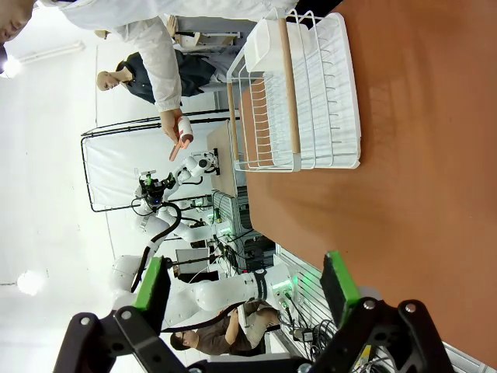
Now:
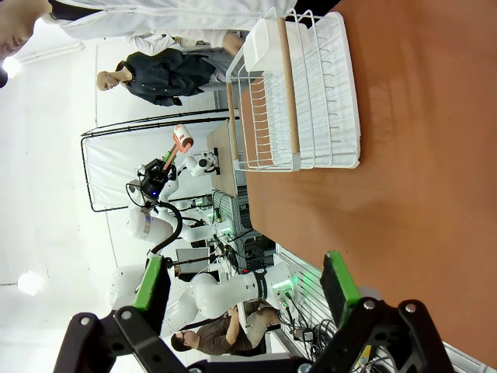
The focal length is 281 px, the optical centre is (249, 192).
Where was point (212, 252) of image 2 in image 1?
[212, 253]
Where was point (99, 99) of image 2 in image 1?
[99, 99]
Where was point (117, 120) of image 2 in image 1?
[117, 120]
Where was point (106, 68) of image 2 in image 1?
[106, 68]
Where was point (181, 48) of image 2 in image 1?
[181, 48]
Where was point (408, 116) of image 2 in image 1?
[409, 116]
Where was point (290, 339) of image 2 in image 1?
[290, 340]
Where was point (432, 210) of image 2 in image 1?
[433, 210]
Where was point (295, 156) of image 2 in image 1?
[296, 156]
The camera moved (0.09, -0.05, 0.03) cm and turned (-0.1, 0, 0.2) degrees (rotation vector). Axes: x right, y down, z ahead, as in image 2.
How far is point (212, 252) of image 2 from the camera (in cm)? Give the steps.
Match in image 1: (212, 253)
Lens distortion: small
With the camera's turn undone = (212, 253) rotated by (0.1, 0, -0.2) degrees = (212, 253)
Parallax in y = 253 - 252 = 1 px, too small to triangulate
Depth by eye: about 286.3 cm
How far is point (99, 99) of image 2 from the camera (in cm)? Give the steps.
Match in image 1: (99, 99)
Lens distortion: too large to triangulate
Depth by eye: about 367.1 cm
